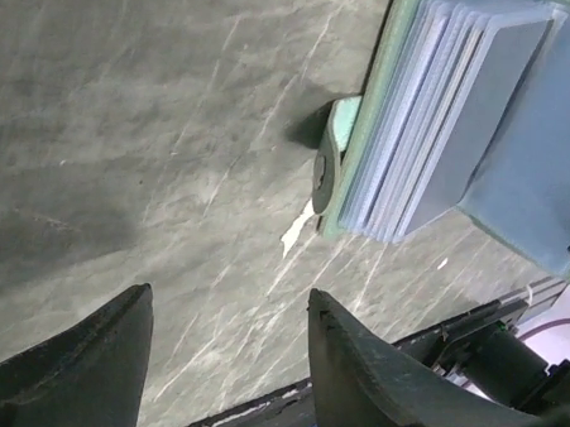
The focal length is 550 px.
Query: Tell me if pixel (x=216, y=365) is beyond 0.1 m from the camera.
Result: yes
